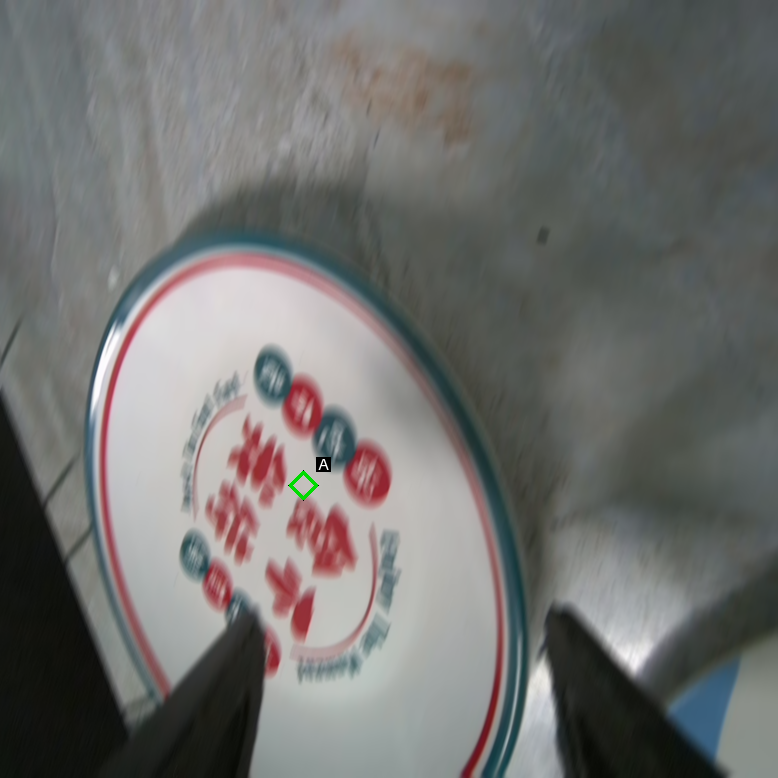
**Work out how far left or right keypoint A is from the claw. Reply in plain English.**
From here, 33 millimetres to the left.

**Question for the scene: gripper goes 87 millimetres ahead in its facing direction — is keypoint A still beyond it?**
no

